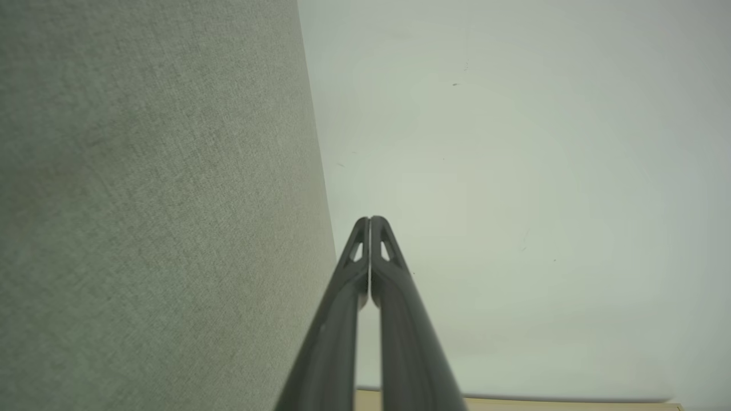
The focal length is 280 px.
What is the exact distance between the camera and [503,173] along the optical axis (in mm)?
567

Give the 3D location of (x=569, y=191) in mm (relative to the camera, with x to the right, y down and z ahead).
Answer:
(414, -55, 556)

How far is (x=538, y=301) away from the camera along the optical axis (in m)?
0.711

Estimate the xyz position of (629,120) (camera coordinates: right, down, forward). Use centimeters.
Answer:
(47.2, -17.7, 47.5)

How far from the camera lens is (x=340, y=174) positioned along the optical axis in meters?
0.655

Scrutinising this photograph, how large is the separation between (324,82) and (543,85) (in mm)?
411

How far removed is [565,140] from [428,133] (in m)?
0.257

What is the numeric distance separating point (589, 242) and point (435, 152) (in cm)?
40.7

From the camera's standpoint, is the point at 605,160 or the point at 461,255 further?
the point at 461,255

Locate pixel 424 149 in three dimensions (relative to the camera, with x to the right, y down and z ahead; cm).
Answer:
(12.5, -15.0, 60.2)

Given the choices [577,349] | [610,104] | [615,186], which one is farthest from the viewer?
[577,349]

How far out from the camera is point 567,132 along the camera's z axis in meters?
0.507

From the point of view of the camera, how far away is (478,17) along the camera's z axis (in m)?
0.481

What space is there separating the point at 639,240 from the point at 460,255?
39.1 cm

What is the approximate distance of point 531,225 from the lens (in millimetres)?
604

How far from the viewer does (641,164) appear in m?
0.503

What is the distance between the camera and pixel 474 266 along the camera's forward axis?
2.209ft

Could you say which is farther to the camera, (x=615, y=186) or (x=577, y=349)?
(x=577, y=349)

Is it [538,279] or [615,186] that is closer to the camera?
[615,186]

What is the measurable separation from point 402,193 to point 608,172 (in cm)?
41.0

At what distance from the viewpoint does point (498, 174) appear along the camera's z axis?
1.871 feet

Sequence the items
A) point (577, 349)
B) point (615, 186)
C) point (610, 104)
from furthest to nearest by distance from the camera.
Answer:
point (577, 349), point (615, 186), point (610, 104)

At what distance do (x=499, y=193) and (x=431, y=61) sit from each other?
0.300 metres
